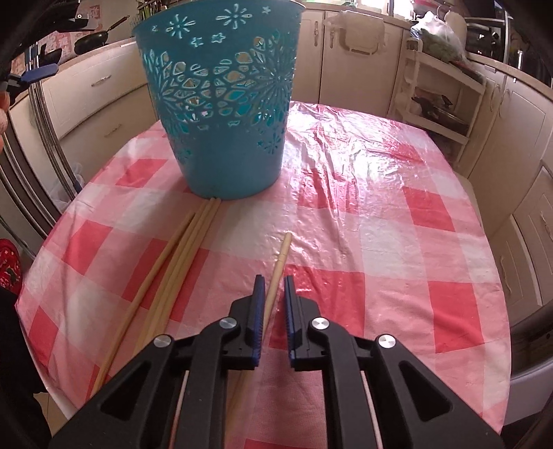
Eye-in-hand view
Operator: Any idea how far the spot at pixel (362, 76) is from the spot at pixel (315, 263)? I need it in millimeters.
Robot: approximately 1059 millimeters
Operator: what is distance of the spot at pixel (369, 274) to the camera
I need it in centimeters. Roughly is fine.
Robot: approximately 13 centimeters
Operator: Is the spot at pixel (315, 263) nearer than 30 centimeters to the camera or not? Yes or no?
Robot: yes
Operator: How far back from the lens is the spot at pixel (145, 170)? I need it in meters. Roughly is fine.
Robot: approximately 0.22 meters
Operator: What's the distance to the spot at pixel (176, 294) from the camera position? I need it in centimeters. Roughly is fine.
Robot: approximately 12 centimeters
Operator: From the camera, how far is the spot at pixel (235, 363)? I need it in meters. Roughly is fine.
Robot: approximately 0.07 meters
